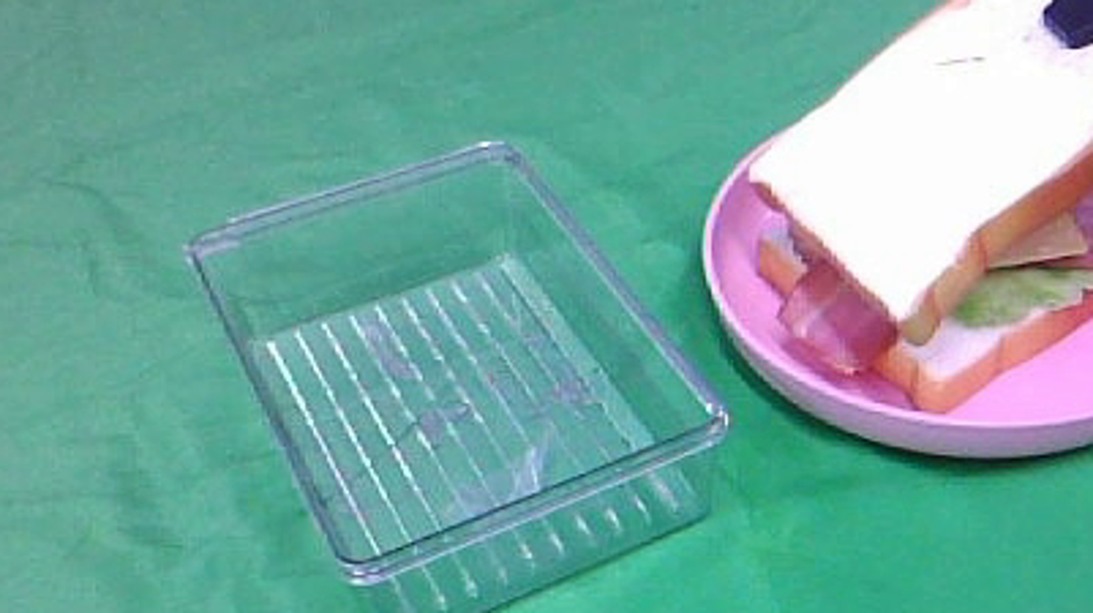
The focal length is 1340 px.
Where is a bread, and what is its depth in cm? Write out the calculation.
Pixel: (979, 126)
Opposite edges: (893, 42), (1052, 217)
Size in the image = sqrt((1052 - 893)^2 + (217 - 42)^2) = 236 px
Physical size: about 8.8 cm
Depth = focal length * physical size / size in the image = 1340 * 8.8 / 236 = 50.0 cm
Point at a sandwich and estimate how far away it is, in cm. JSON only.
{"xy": [949, 235], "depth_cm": 46.0}
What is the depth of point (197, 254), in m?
0.507
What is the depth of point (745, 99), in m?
0.657
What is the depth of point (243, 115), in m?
0.654
